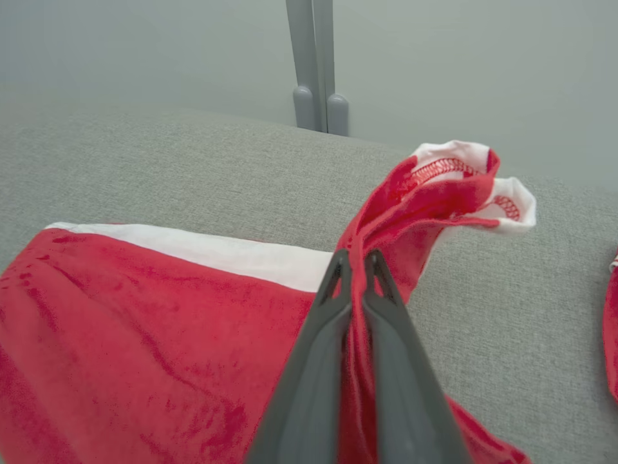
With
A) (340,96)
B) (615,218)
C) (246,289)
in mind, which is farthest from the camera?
(340,96)

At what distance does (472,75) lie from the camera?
0.456 meters

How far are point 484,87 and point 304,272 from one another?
0.458 metres

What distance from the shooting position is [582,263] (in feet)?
0.671

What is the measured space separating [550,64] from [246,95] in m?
0.532

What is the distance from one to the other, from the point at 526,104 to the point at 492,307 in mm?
422

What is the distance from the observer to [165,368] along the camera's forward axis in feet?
0.533

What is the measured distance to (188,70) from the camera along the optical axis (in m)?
0.667

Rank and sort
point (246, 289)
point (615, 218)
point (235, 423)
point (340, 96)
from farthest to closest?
point (340, 96), point (615, 218), point (246, 289), point (235, 423)

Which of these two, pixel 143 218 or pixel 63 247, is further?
pixel 143 218

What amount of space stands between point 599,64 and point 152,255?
0.569m

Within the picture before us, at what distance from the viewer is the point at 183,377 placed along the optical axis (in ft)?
0.524

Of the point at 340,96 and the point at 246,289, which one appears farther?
the point at 340,96

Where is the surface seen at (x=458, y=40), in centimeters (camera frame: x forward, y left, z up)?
(42.7, -21.2, 27.4)

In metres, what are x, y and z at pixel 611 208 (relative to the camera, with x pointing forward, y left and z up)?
(0.239, -0.259, 0.020)

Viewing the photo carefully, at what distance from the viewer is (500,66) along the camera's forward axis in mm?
430

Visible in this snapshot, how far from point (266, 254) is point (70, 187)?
0.196 metres

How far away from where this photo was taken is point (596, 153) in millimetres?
467

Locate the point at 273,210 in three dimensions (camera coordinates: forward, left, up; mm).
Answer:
(253, 26, 17)

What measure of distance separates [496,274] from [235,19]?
56.9 centimetres

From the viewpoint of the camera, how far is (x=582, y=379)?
0.163 metres

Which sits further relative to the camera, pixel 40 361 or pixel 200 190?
pixel 200 190

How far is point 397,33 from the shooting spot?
45.3cm
